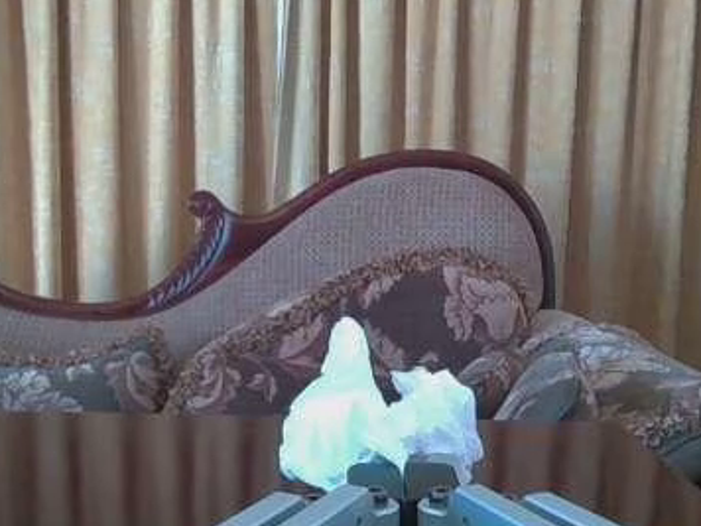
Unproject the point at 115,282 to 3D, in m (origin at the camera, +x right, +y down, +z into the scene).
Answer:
(-0.693, 0.059, 2.284)

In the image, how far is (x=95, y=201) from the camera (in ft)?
7.42

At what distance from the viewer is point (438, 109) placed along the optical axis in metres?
2.31

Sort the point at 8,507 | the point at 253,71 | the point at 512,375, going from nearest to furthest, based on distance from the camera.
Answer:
the point at 8,507 < the point at 512,375 < the point at 253,71

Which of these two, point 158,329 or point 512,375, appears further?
point 158,329

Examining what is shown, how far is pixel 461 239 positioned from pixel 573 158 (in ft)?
2.66

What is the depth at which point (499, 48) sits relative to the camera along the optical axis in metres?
2.31

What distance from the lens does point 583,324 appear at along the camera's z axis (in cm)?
154.6

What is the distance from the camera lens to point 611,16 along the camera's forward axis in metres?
2.30

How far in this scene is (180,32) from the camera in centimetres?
224.0

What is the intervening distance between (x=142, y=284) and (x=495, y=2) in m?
1.34

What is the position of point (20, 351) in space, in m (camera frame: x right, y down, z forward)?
(-0.692, 0.187, 1.616)

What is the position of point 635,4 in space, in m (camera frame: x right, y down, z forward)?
(0.843, -0.763, 2.295)

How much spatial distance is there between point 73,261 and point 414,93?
3.727 feet

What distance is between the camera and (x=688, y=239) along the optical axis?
2.36m

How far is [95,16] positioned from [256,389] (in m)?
1.31

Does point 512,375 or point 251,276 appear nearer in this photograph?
point 512,375

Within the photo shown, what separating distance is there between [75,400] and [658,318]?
1.71m

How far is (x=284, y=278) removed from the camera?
171.9 cm

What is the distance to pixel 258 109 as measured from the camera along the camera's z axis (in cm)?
227.0

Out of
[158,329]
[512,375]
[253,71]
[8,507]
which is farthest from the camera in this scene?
[253,71]

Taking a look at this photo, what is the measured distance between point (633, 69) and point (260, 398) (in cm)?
157.7

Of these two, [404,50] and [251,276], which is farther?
[404,50]
